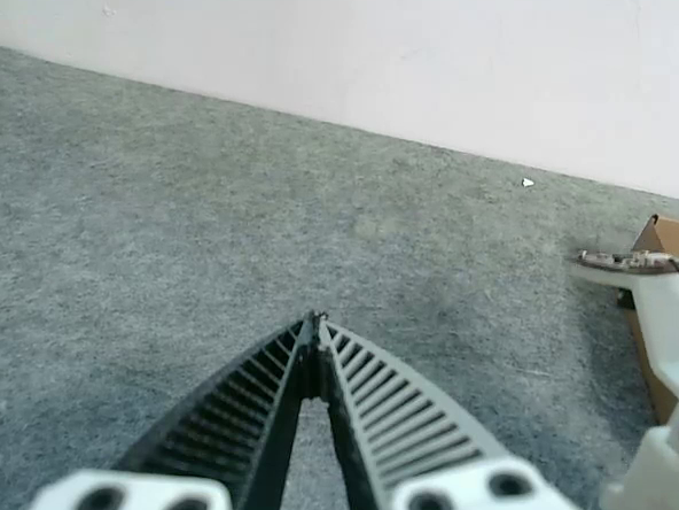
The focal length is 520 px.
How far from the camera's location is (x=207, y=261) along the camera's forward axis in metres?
0.307

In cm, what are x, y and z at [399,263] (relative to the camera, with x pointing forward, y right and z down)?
(32.5, 3.8, 0.5)

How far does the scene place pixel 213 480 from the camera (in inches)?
3.23

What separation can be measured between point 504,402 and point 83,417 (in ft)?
0.624

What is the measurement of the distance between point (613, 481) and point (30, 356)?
26.7cm

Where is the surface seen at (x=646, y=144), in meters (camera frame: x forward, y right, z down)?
(0.418, 0.250, -0.090)

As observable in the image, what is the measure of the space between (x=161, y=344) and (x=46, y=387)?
0.166 ft

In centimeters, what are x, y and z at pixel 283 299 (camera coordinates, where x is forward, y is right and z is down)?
(29.0, -3.1, 2.5)

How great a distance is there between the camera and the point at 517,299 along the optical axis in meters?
0.312

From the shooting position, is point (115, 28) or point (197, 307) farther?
point (115, 28)

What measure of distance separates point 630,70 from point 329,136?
0.786 ft

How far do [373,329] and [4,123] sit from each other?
33.4 centimetres

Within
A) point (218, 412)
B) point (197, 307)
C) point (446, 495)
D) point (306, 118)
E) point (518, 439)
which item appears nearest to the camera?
point (446, 495)

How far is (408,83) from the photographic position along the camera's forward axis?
1.426ft

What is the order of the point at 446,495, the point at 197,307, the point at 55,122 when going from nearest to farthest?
the point at 446,495 → the point at 197,307 → the point at 55,122

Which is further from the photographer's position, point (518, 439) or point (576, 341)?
point (576, 341)

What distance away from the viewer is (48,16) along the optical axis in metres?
0.479

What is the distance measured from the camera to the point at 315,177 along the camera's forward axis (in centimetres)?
39.4

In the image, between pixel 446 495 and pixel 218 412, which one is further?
pixel 218 412

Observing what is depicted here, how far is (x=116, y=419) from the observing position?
0.223 meters

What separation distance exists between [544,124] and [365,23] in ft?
0.554

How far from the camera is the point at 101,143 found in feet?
1.302

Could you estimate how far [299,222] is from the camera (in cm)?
34.8
